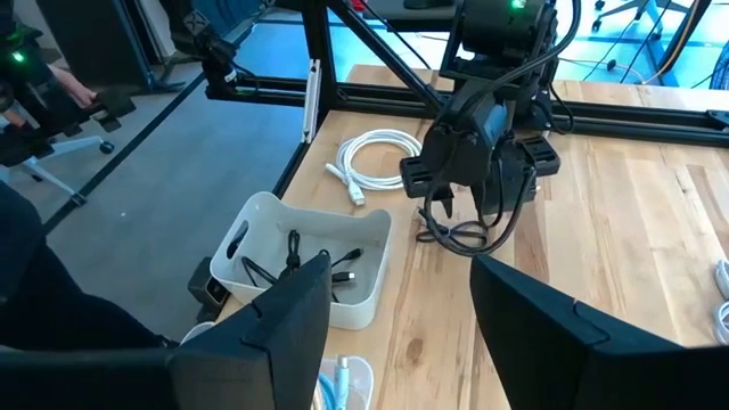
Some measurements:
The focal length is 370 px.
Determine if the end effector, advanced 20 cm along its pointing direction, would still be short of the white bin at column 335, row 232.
Yes.

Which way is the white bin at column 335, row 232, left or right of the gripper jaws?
Left.

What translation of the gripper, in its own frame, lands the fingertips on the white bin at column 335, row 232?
Left: 6.2 cm, down: 16.4 cm, forward: 38.1 cm.

